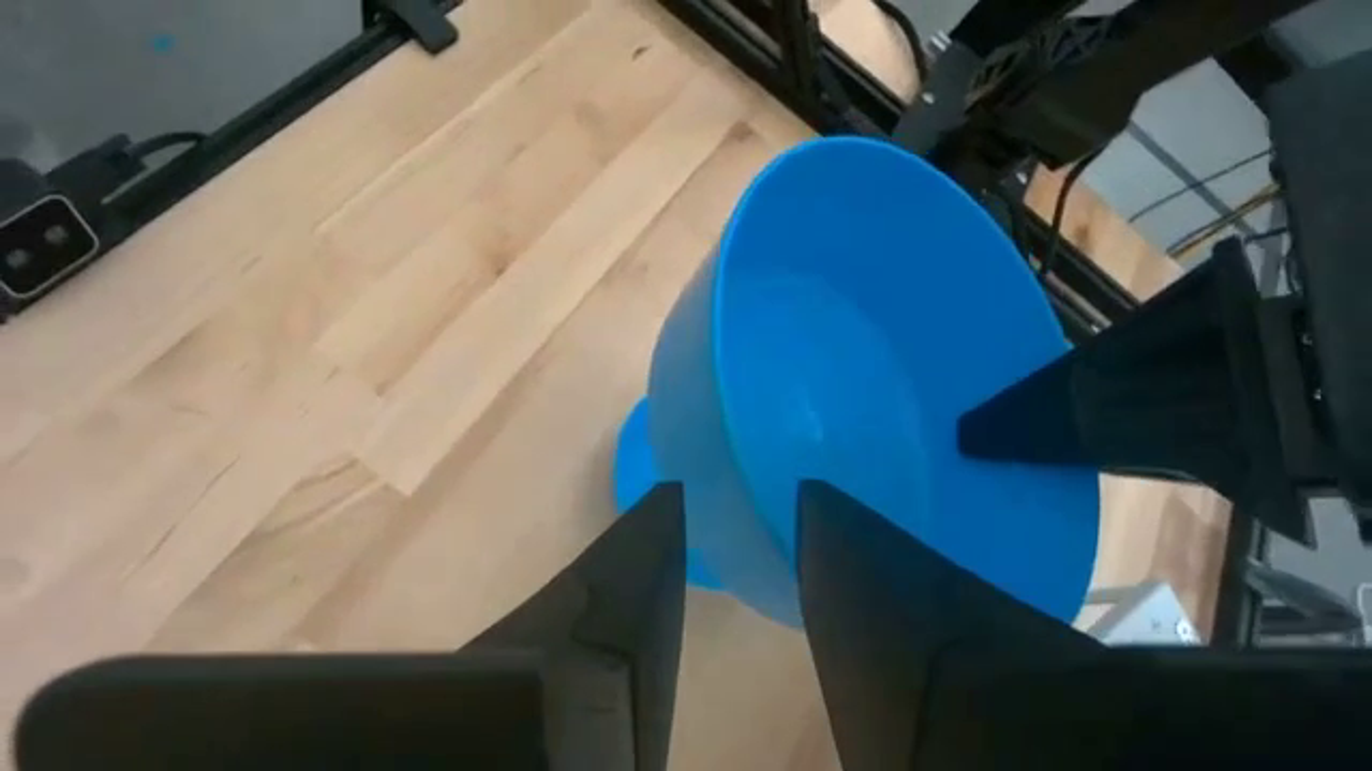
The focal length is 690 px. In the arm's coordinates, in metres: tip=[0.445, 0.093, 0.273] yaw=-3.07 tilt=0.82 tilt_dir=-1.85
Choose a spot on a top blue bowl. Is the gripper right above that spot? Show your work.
Top blue bowl: at (860, 318)
Where the gripper would land: (508, 627)
Offset right in the picture: about 0.064 m
Offset up in the picture: about 0.073 m
Picture right, in the arm's axes = (cos(yaw), sin(yaw)) = (cos(-3.07), sin(-3.07)) = (-0.997, -0.072)
Picture up, in the arm's axes = (-sin(yaw), cos(yaw)) = (0.072, -0.997)
Move = offset right * picture right + offset up * picture up = 0.064 * (-0.997, -0.072) + 0.073 * (0.072, -0.997) = (-0.059, -0.077) m
Target = tip + move = (0.445, 0.093) + (-0.059, -0.077) = (0.386, 0.016) m
Distance to move = sqrt((-0.059)^2 + (-0.077)^2) = 0.097 m
Lined up (within 0.02 m)? 0.097 >= 0.02, so no
